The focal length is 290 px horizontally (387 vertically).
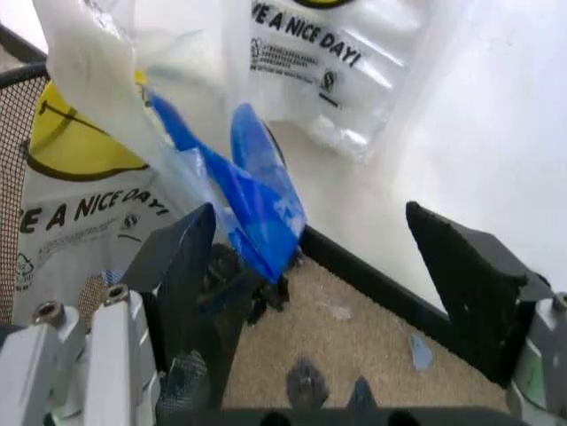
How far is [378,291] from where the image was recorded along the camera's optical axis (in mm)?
516

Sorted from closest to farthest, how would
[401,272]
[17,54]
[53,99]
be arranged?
[53,99]
[401,272]
[17,54]

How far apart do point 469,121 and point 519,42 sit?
3.03 inches

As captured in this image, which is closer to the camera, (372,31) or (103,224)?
(103,224)

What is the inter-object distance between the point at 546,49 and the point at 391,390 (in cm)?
37.8

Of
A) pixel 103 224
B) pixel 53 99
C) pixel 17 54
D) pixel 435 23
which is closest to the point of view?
pixel 53 99

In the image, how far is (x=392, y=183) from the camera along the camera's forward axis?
0.440m

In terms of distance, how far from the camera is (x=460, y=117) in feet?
1.216

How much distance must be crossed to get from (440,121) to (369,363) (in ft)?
0.945

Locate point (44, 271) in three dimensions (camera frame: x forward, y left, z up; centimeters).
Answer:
(24.8, 20.5, -3.6)

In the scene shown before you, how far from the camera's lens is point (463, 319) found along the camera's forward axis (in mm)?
98

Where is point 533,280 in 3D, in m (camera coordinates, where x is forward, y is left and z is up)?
(0.081, -0.072, -0.014)

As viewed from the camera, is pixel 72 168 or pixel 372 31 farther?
pixel 372 31

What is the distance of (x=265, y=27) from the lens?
334mm

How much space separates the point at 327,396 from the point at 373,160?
0.877 ft

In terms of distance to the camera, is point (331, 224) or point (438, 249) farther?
point (331, 224)

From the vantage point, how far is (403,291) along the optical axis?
1.637 feet

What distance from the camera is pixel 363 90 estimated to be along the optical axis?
38.7cm

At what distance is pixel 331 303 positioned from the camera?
0.503 metres

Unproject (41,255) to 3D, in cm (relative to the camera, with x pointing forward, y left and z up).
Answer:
(23.7, 20.0, -2.5)

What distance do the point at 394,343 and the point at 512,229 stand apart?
216 mm

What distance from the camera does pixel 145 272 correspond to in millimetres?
87

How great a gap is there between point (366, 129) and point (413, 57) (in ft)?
0.287
